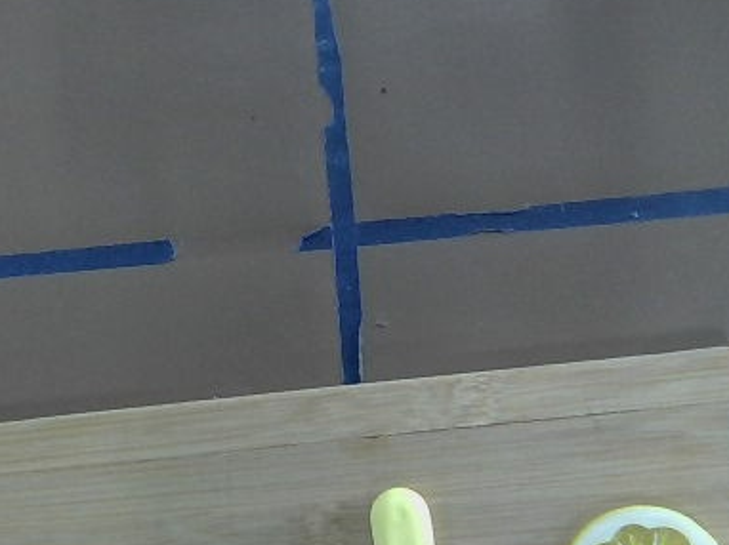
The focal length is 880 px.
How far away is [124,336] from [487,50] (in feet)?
0.623

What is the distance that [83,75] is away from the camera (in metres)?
0.370

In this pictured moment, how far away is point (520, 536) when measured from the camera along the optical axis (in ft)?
1.104

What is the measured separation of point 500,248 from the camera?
0.354 metres

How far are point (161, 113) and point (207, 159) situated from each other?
28mm

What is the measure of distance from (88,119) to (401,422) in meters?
0.183

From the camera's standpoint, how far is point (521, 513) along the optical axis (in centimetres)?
33.7

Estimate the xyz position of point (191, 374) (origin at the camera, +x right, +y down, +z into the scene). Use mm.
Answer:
(-72, 43, 364)

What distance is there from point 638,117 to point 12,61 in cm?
26.2

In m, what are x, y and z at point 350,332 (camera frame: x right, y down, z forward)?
(-0.006, 0.024, 0.359)

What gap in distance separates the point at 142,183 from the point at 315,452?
13.3 centimetres

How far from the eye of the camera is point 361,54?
35.9cm

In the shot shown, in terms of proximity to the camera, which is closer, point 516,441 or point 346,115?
point 516,441

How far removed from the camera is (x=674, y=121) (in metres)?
0.349

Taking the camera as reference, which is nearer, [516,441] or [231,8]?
[516,441]

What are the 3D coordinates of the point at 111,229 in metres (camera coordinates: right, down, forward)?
(-0.107, -0.018, 0.368)

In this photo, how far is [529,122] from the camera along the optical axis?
35.4cm

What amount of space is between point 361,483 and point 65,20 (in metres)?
0.231

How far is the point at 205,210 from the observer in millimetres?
365

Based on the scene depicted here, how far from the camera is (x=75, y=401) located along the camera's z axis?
1.211 feet
